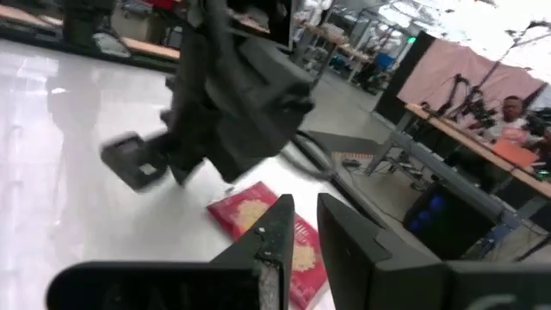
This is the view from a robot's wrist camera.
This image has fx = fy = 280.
Estimate the distance that separates the bench at (x=479, y=147) and pixel (x=471, y=53). 5.3 feet
In this image, which is closer: the bench at (x=479, y=147) or pixel (x=27, y=152)? Pixel (x=27, y=152)
Let me know the depth of pixel (x=499, y=168). 7.0 feet
Along the viewing direction, how far away is pixel (x=131, y=139)? 0.9 feet
I'd like to know which is nearer the camera: pixel (x=504, y=231) or pixel (x=454, y=17). Pixel (x=504, y=231)
